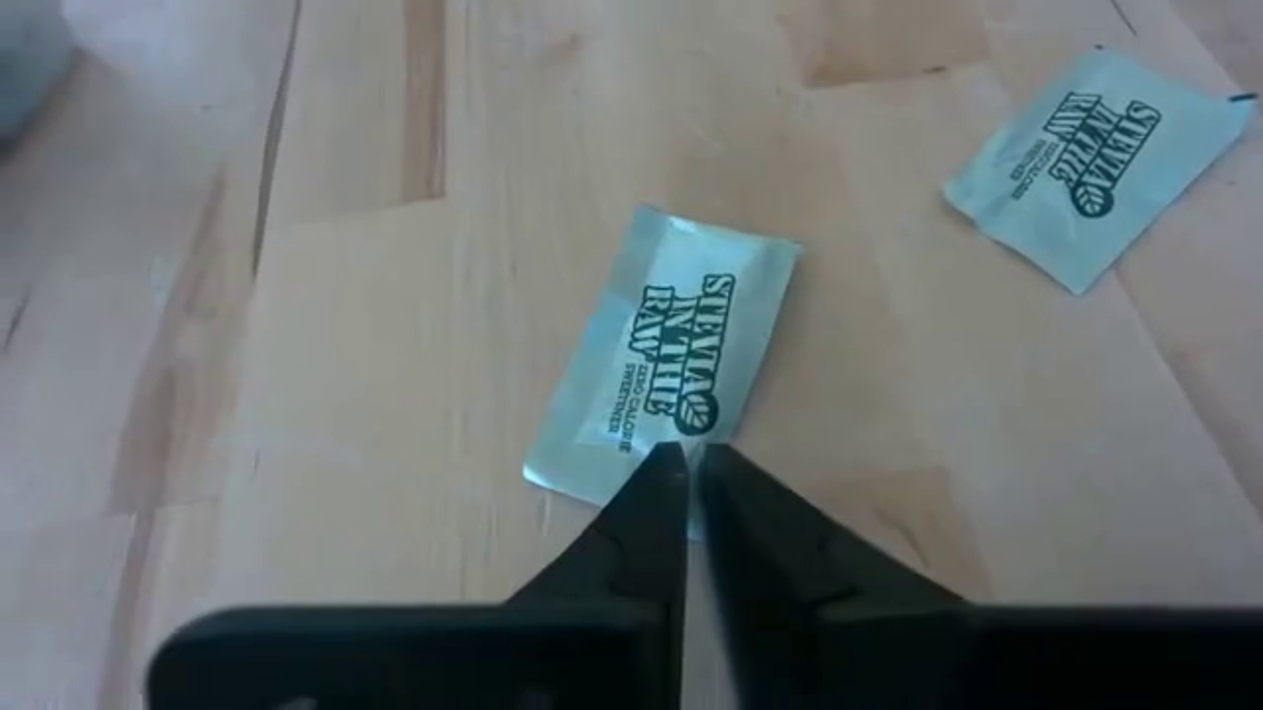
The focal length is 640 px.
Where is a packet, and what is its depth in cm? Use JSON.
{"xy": [1080, 170], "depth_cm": 12.6}
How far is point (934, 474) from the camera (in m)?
0.104
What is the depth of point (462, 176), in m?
0.144
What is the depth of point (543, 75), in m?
0.157
